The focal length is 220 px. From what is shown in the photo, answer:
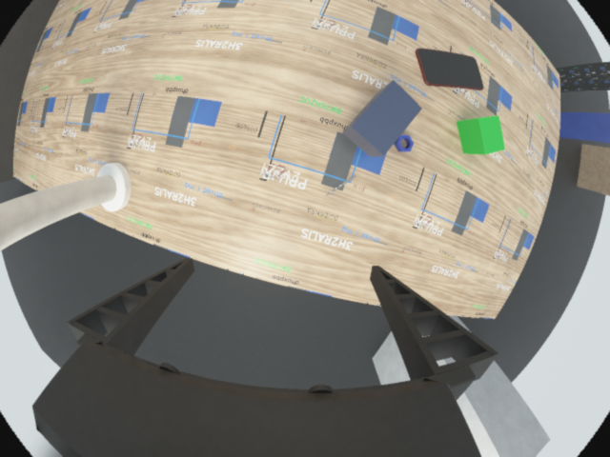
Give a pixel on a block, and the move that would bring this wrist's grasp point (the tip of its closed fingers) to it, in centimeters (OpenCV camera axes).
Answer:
(382, 120), offset (11.0, -15.6, 12.5)

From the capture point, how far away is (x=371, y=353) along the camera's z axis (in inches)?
50.21

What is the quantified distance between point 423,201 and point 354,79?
0.738ft

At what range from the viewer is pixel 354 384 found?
138.8cm

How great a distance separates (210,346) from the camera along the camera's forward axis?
1.218 m

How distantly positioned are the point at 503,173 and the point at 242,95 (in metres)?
0.513

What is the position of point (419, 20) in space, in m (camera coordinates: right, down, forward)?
(0.205, -0.372, 0.229)

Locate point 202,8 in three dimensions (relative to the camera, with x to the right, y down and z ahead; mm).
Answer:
(-177, -382, 214)

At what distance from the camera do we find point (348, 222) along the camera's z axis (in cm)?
33.9

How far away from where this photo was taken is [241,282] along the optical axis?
3.515 ft

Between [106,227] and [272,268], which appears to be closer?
[272,268]

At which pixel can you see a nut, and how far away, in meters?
(408, 144), 0.297 meters

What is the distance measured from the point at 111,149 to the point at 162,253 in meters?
0.884

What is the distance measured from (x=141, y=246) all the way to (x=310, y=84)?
120.9 centimetres

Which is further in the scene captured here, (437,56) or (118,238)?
(118,238)

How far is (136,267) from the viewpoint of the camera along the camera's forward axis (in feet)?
3.396

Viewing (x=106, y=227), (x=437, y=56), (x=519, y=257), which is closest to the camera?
(x=437, y=56)

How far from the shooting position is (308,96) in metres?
0.280

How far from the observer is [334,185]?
0.321 metres

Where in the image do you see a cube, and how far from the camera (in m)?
(480, 135), 0.245 m

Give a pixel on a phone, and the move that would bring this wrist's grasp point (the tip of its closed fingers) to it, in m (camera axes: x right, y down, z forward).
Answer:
(449, 69), offset (0.263, -0.296, 0.138)
